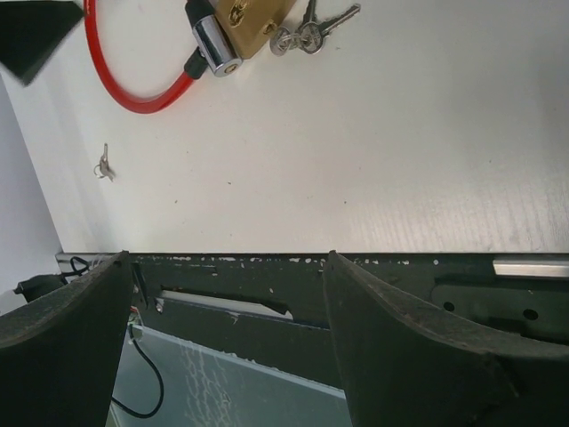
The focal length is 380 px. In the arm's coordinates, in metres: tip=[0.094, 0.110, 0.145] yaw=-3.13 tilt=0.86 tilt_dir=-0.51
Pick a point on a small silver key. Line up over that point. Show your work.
Small silver key: at (314, 31)
Going straight down, the gripper lands at: (394, 162)
Offset right in the picture: about -0.069 m
Offset up in the picture: about 0.071 m
Picture right, in the arm's axes = (cos(yaw), sin(yaw)) = (cos(-3.13), sin(-3.13)) = (-1.000, -0.012)
Picture up, in the arm's axes = (-sin(yaw), cos(yaw)) = (0.012, -1.000)
Move = offset right * picture right + offset up * picture up = -0.069 * (-1.000, -0.012) + 0.071 * (0.012, -1.000) = (0.070, -0.070) m
New position = tip + move = (0.094, 0.110) + (0.070, -0.070) = (0.164, 0.040) m
Distance to move = sqrt(0.070^2 + (-0.070)^2) = 0.099 m
Lined up to begin with (within 0.02 m)? 0.099 >= 0.02, so no
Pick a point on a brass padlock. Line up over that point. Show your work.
Brass padlock: at (249, 18)
Going straight down, the gripper lands at: (394, 162)
Offset right in the picture: about -0.115 m
Offset up in the picture: about 0.077 m
Picture right, in the arm's axes = (cos(yaw), sin(yaw)) = (cos(-3.13), sin(-3.13)) = (-1.000, -0.012)
Picture up, in the arm's axes = (-sin(yaw), cos(yaw)) = (0.012, -1.000)
Move = offset right * picture right + offset up * picture up = -0.115 * (-1.000, -0.012) + 0.077 * (0.012, -1.000) = (0.116, -0.076) m
New position = tip + move = (0.094, 0.110) + (0.116, -0.076) = (0.210, 0.034) m
Distance to move = sqrt(0.116^2 + (-0.076)^2) = 0.139 m
Lined up to begin with (within 0.02 m)? 0.139 >= 0.02, so no
